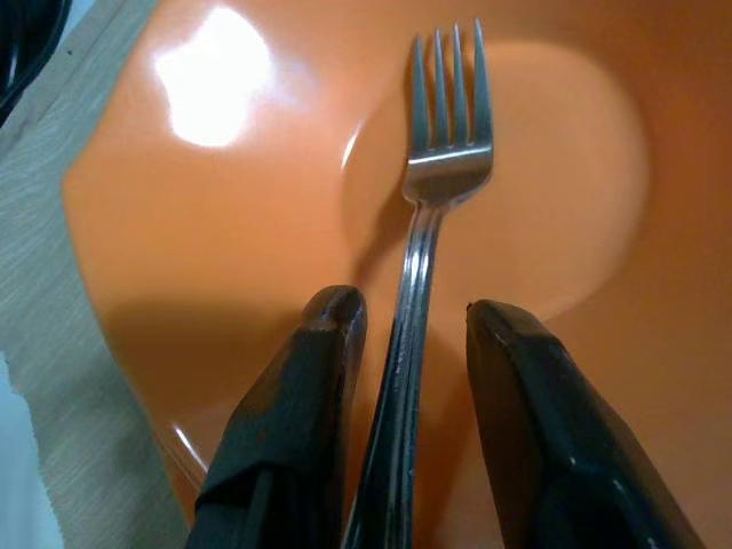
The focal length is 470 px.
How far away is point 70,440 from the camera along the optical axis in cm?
19.7

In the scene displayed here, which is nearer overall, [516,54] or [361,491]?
[361,491]

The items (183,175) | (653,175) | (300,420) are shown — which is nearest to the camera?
(300,420)

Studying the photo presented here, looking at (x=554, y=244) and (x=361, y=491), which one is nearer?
(x=361, y=491)

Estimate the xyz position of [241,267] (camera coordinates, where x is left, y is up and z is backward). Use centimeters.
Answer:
(3.9, 0.2, -14.1)

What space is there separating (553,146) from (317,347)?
9.5 centimetres

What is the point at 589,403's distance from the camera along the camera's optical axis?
0.211ft

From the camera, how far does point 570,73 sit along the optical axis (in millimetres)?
132

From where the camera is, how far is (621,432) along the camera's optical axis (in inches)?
2.43

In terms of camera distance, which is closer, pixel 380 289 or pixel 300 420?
pixel 300 420

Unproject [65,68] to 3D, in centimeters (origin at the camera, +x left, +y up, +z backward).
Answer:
(17.8, 12.1, -26.9)

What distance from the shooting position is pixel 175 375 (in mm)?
115

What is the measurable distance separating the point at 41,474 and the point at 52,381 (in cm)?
3.9

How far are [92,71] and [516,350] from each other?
0.944 ft

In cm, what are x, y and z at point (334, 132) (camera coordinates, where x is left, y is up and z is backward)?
(1.2, 4.9, -15.9)

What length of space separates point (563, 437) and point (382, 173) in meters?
0.109

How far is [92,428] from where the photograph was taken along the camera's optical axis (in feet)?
0.634

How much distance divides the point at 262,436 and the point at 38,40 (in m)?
0.348

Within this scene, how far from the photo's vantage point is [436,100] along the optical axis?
0.148m

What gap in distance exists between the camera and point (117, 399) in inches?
7.57

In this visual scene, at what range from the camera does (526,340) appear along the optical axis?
76 millimetres

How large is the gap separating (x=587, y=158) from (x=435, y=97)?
0.051 meters

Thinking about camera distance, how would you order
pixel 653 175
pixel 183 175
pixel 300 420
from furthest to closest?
pixel 183 175, pixel 653 175, pixel 300 420
